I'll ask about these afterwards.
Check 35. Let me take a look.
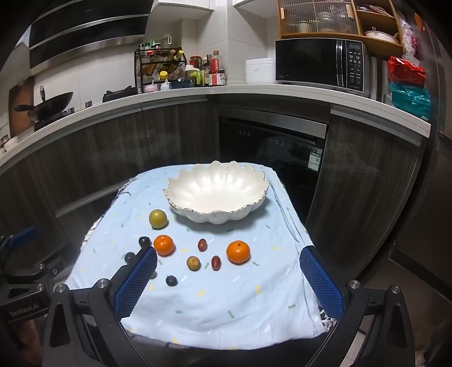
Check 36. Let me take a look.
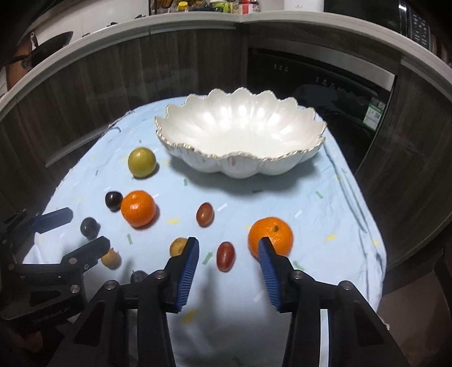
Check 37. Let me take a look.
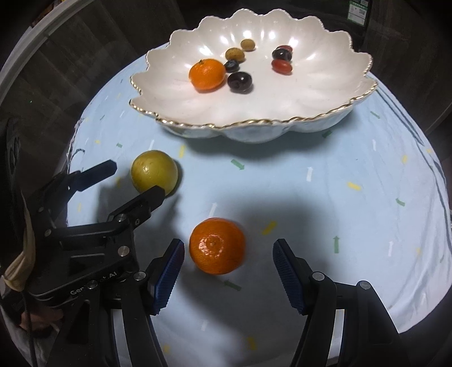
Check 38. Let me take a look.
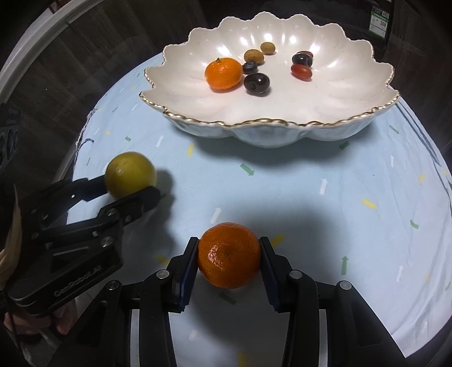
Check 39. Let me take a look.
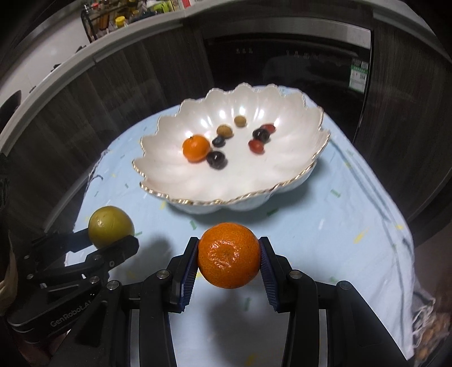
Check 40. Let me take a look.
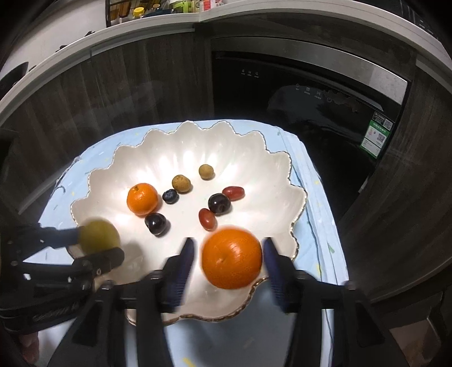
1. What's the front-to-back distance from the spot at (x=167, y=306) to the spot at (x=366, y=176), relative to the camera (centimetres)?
22.8 cm
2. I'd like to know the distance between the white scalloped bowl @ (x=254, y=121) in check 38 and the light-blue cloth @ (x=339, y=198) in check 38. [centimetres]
10.2 cm
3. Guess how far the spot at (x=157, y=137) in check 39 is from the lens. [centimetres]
28.4 cm
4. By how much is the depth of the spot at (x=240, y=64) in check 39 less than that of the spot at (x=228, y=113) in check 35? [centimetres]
32.9 cm
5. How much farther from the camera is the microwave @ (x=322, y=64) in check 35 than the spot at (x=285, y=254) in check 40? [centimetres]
36.9 cm
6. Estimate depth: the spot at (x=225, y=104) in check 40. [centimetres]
58.1 cm
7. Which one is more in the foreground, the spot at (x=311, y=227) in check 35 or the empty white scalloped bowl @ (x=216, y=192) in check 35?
The empty white scalloped bowl @ (x=216, y=192) in check 35
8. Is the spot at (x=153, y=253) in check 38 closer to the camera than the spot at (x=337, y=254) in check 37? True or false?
False
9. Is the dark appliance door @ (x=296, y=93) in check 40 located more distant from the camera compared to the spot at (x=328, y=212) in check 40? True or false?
True
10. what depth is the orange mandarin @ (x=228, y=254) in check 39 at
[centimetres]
9.7 cm
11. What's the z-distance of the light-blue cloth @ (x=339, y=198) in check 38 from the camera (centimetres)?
12.8 cm
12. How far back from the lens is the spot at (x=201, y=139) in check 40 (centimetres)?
27.5 cm
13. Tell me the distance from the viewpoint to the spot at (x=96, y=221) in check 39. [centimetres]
11.8 cm
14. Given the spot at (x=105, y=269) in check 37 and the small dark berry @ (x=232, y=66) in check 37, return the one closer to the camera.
The spot at (x=105, y=269) in check 37
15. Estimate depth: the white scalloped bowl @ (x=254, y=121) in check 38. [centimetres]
8.3 cm
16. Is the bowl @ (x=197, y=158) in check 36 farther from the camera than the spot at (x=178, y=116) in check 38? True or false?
True
